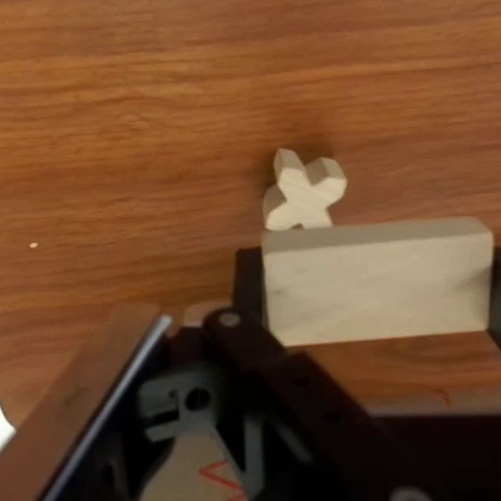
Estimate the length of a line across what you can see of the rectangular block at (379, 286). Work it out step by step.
Physical size ≈ 2.9 cm
Endpoints: (375, 225), (384, 338)
Size in the image = √((384 − 375)² + (338 − 225)²) = 113 px
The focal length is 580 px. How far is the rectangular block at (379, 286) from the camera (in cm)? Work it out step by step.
Distance = focal length × physical size ÷ size in the image = 580 × 2.9 ÷ 113 = 14.9 cm
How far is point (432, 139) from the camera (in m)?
0.221
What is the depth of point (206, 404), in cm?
11.7
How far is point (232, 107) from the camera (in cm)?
21.2
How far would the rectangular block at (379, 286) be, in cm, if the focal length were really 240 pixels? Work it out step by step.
Distance = focal length × physical size ÷ size in the image = 240 × 2.9 ÷ 113 = 6.2 cm
